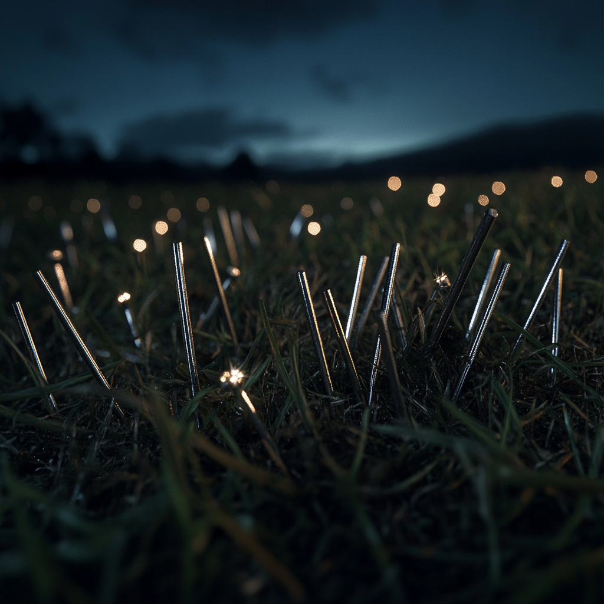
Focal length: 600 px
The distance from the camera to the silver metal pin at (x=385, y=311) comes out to 0.367 m.
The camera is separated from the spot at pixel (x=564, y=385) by 0.381 m.
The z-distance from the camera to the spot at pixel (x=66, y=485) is 0.338 m.
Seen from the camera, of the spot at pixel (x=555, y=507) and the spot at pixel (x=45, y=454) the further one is the spot at pixel (x=45, y=454).
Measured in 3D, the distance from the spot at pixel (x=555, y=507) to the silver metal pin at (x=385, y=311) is 0.140 m.
